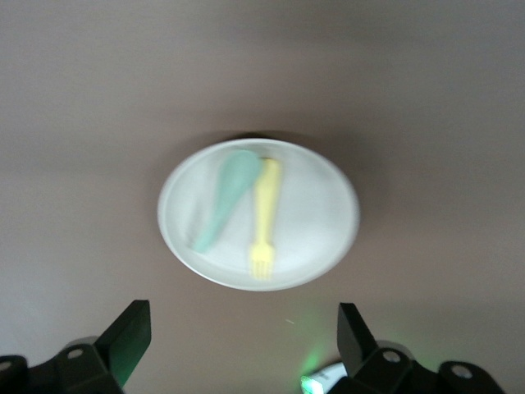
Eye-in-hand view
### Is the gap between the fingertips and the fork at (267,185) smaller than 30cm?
Yes.

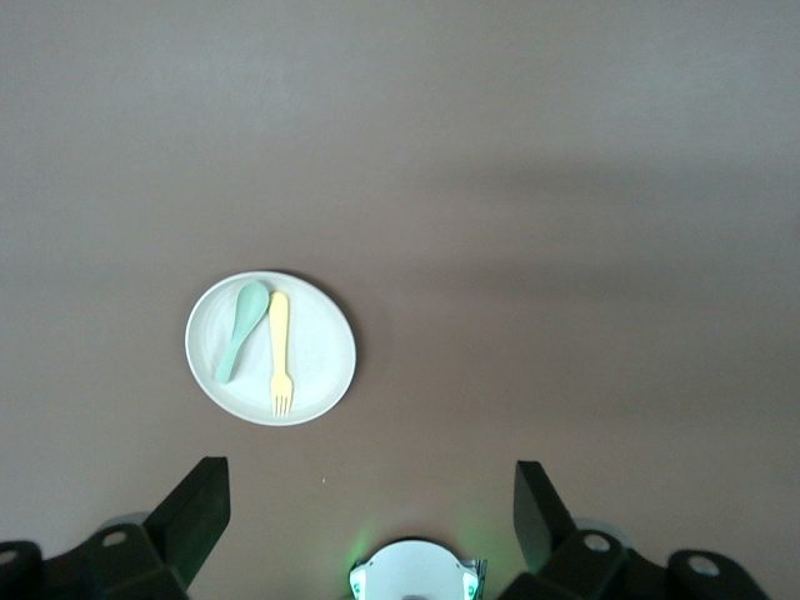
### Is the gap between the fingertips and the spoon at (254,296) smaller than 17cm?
No.

